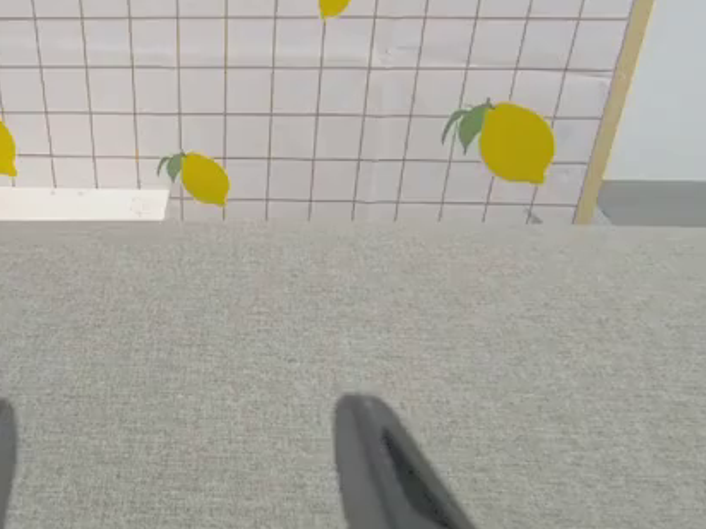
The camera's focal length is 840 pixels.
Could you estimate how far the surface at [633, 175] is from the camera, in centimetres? 117.7 centimetres
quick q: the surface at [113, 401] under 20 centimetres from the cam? no
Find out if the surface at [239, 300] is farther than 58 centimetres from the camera no
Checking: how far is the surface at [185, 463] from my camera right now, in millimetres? 269 millimetres
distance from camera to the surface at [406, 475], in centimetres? 9.4 centimetres
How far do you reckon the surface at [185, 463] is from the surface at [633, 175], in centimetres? 100.4 centimetres
